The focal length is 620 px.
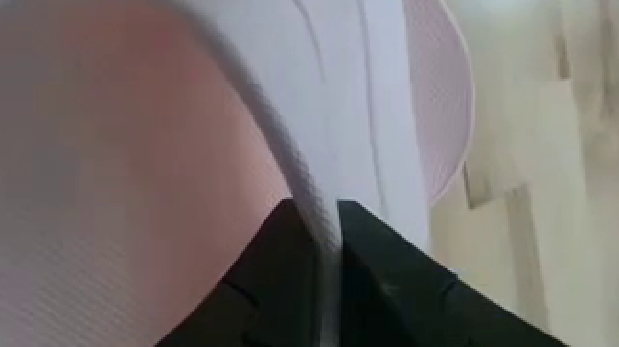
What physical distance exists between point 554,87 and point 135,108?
23.7 centimetres

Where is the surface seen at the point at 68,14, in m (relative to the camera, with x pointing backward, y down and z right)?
(-0.150, -0.040, -0.060)

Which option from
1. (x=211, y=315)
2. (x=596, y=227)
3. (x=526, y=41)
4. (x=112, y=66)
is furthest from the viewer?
(x=596, y=227)

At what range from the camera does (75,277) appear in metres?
0.16

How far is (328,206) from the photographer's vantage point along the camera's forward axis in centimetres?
9.5

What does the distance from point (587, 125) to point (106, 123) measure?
27.0 centimetres

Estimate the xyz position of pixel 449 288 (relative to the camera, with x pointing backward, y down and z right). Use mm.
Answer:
(-75, 13, 16)

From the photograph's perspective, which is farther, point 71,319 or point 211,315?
point 71,319

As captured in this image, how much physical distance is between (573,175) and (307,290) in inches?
11.66

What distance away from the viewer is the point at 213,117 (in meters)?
0.15

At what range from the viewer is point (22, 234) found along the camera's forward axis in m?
0.16

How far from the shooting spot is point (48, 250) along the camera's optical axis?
0.526ft

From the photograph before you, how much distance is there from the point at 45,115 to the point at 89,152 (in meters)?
0.01

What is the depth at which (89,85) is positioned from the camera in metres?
0.15

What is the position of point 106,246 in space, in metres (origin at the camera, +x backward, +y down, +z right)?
(-0.161, 0.019, -0.053)

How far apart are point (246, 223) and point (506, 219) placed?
0.19 meters

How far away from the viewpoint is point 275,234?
8.9cm

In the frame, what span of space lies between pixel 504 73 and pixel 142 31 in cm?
20.2

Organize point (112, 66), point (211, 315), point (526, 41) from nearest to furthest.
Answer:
point (211, 315), point (112, 66), point (526, 41)

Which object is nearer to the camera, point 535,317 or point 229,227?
point 229,227

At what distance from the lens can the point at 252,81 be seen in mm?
97

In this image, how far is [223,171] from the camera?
155 mm

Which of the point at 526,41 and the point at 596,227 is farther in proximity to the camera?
the point at 596,227
